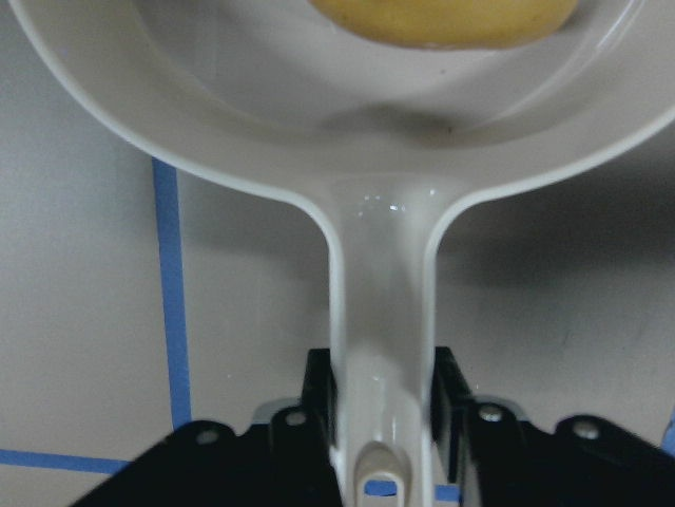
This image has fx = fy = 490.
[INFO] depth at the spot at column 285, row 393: 23.3 centimeters.
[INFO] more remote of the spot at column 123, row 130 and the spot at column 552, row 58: The spot at column 552, row 58.
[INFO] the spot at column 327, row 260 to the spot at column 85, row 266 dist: 10.7 centimeters.
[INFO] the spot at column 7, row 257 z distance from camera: 21.7 centimeters.
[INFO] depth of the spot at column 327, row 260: 21.1 centimeters.
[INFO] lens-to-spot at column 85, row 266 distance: 21.7 centimeters.
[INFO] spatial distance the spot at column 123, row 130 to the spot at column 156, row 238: 7.6 centimeters.
